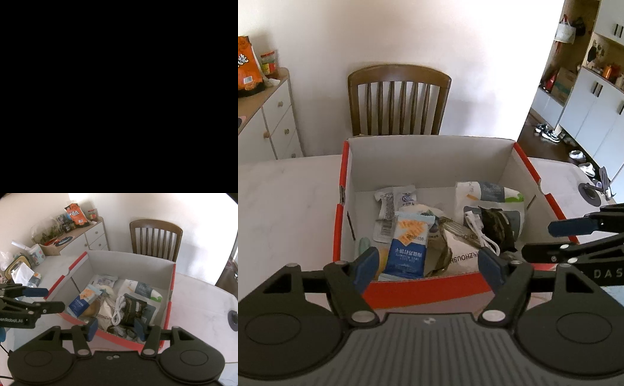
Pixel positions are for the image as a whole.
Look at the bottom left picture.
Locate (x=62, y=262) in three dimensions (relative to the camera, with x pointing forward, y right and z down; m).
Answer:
(0.532, -0.297, -0.177)

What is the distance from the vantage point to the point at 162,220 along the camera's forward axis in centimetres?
70.9

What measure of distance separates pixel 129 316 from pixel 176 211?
90.5cm

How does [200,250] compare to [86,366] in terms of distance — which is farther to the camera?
[200,250]

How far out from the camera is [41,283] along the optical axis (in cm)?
45.2

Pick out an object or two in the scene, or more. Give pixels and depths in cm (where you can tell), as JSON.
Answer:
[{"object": "white sideboard", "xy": [92, 236], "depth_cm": 85.2}, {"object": "cup", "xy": [36, 255], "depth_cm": 54.2}, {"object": "blue-and-orange packet", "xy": [83, 300], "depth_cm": 26.5}, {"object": "wooden chair", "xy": [155, 237], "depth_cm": 85.7}, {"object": "white cable", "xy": [118, 310]}]

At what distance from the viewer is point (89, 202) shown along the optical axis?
0.77 metres

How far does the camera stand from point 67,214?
78.8 centimetres

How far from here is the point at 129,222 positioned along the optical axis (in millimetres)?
849

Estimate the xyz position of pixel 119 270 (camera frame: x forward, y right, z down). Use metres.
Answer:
(0.347, 0.007, -0.077)

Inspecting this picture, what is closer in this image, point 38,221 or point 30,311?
point 30,311

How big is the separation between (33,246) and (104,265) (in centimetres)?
60.2

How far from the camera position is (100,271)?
0.39 m

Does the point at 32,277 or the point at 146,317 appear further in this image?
the point at 32,277

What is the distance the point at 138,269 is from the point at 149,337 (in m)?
0.26

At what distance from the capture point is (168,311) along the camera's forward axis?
0.17m

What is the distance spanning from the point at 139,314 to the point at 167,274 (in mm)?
139

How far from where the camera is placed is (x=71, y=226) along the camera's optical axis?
32.04 inches
